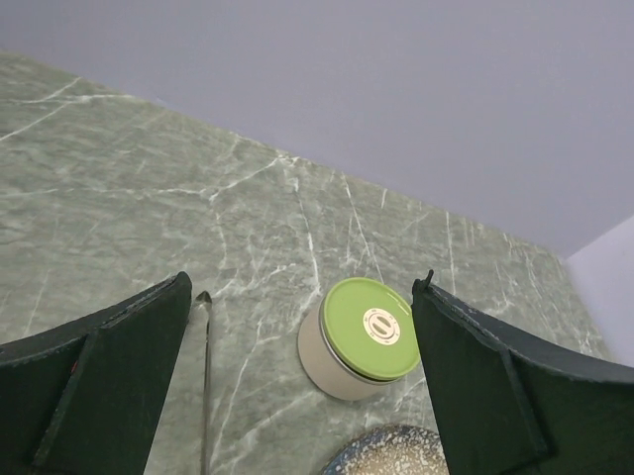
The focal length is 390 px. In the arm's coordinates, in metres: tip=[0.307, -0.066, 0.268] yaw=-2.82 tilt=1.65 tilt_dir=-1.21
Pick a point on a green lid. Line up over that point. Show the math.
Green lid: at (369, 326)
Spot straight below the gripper: (165, 455)
Offset right in the image ≈ 0.157 m
Offset up in the image ≈ 0.127 m
Image right, in the arm's axes = (cos(yaw), sin(yaw)) = (cos(-2.82), sin(-2.82)) = (-0.949, -0.316)
Image up, in the arm's axes = (-sin(yaw), cos(yaw)) = (0.316, -0.949)
Move = offset right × image right + offset up × image up = 0.157 × (-0.949, -0.316) + 0.127 × (0.316, -0.949) = (-0.109, -0.170) m
Goal = tip + move = (0.307, -0.066) + (-0.109, -0.170) = (0.198, -0.236) m
Distance to move = √((-0.109)² + (-0.170)²) = 0.202 m
Already lined up (within 0.02 m)? 0.202 ≥ 0.02, so no
